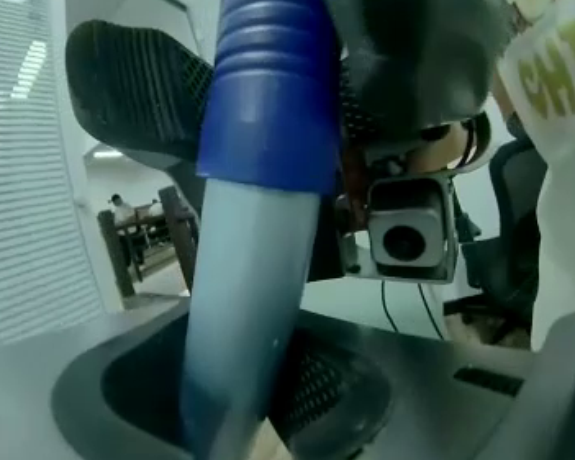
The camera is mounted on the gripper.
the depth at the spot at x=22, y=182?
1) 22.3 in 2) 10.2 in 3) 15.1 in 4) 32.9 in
3)
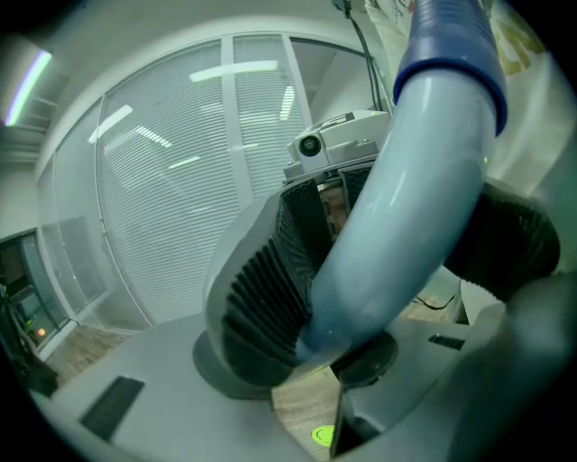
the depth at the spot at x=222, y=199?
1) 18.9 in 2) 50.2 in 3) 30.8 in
3)
